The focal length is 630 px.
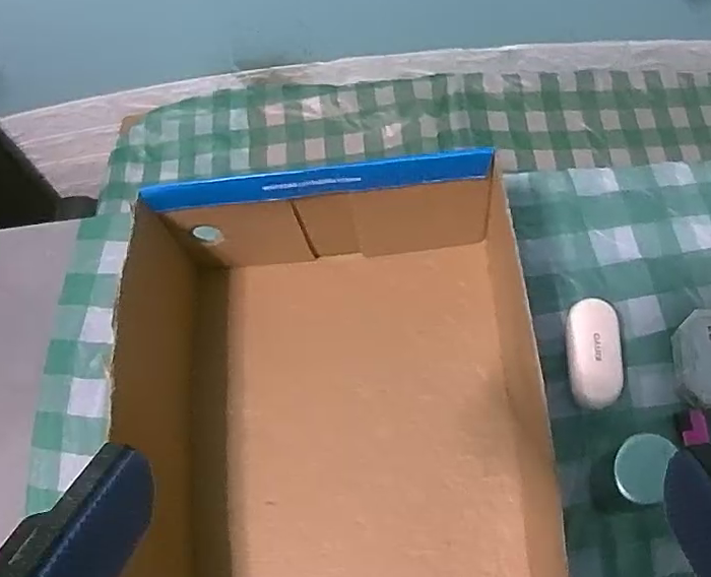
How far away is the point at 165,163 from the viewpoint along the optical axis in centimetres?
95.9

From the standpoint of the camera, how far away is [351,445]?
1.317 feet

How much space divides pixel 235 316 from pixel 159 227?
0.294 feet

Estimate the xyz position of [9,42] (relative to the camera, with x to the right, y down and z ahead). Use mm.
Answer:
(-567, -388, 839)

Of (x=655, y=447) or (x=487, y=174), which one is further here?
(x=487, y=174)

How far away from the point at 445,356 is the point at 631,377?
0.130 m

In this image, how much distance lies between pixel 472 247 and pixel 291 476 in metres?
0.208

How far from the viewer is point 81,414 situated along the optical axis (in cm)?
43.8

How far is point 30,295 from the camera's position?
490 mm

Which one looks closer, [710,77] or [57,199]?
[710,77]

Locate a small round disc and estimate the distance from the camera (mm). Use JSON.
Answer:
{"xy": [205, 238], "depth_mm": 434}

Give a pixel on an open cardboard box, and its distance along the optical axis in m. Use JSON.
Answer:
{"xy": [347, 436], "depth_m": 0.405}

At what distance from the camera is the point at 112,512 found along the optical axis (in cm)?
9.5

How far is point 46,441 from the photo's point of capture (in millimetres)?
432

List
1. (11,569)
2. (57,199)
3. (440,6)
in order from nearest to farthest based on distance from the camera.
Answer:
(11,569)
(440,6)
(57,199)

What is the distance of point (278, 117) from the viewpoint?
0.956 metres

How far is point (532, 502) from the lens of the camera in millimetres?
334

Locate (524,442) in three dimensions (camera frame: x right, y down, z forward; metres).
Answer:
(0.100, 0.093, 0.355)

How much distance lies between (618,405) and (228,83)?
81.5 cm
